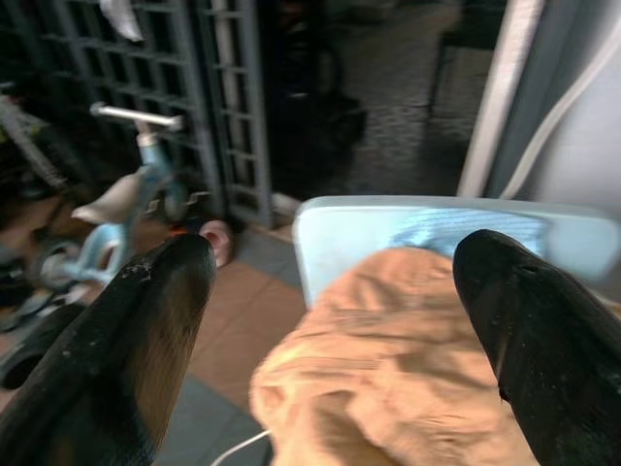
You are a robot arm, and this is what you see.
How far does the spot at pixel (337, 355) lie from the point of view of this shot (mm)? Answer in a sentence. The distance between the lens and the spot at pixel (337, 355) is 321mm.
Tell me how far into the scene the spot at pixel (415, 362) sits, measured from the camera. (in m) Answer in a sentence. In this image, the depth of the spot at pixel (415, 362) is roughly 0.288m.
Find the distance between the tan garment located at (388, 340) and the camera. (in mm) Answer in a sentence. From where the picture was taken, the tan garment located at (388, 340) is about 311mm away.
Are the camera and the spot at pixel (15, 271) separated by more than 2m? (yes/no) no
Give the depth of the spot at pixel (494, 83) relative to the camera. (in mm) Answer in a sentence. The distance from the camera to the spot at pixel (494, 83) is 798mm.
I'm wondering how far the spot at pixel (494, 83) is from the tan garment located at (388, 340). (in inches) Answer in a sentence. The tan garment located at (388, 340) and the spot at pixel (494, 83) sit about 27.6in from each other.
